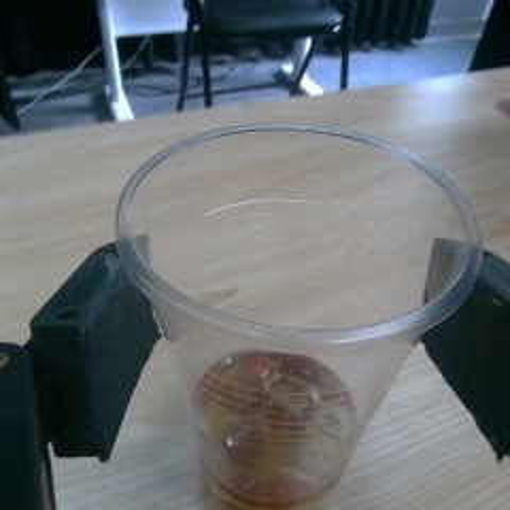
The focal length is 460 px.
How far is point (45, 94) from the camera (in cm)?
174.7
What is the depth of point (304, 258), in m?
0.140
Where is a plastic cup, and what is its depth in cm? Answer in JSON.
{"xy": [281, 219], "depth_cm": 13.2}
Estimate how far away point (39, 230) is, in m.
0.253
